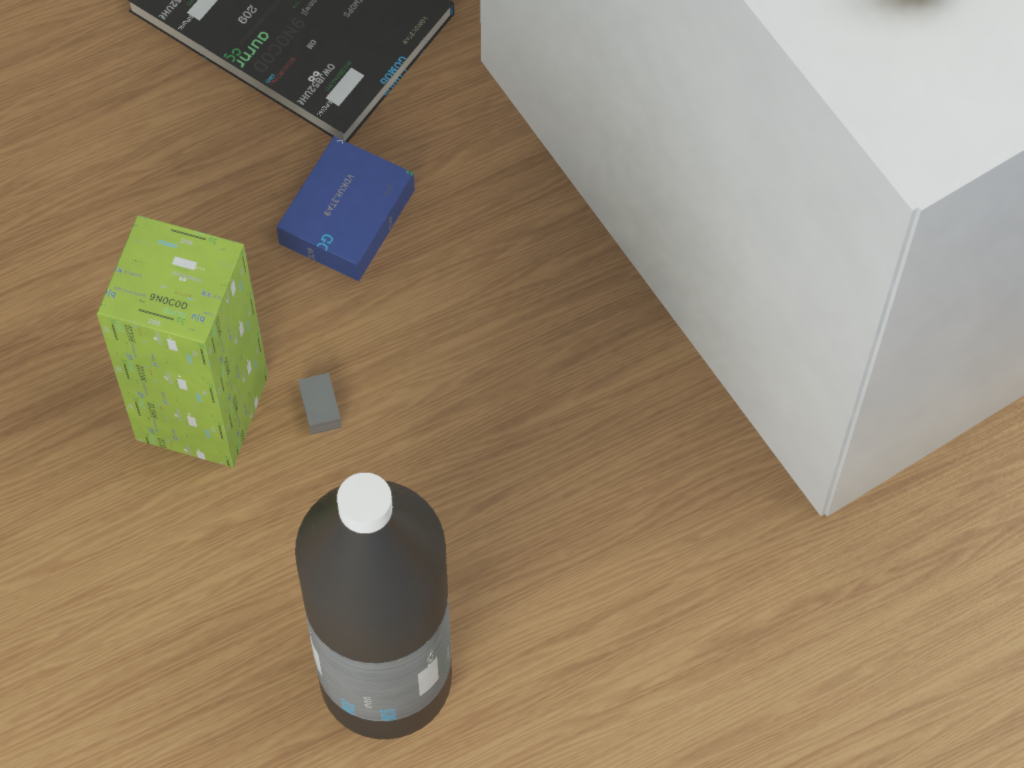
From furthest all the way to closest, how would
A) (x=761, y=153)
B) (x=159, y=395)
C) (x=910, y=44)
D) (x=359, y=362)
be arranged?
(x=359, y=362) → (x=159, y=395) → (x=761, y=153) → (x=910, y=44)

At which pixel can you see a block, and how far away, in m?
[319, 403], 1.807 m

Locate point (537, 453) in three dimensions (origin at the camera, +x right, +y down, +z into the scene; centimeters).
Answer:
(1.8, 4.8, 181.0)

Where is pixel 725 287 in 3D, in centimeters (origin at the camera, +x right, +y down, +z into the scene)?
(14.0, -6.3, 172.3)

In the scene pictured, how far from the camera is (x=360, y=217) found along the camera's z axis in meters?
1.86

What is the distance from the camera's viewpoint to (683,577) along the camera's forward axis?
5.816 feet

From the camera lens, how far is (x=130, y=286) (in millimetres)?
1640

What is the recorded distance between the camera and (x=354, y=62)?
1.92m

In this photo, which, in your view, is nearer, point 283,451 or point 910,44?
point 910,44

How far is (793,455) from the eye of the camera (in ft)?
5.83

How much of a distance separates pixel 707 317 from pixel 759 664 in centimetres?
23.7

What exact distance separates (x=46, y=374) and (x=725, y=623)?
502mm

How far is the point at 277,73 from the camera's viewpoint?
1917mm

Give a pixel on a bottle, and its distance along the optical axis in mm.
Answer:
(377, 605), 1507 mm

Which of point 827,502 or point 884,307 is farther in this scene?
point 827,502

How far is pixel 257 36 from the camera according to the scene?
6.332 feet

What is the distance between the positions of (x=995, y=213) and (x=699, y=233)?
284 millimetres

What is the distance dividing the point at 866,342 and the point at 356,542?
327 mm

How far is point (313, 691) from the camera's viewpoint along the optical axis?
173.7 centimetres
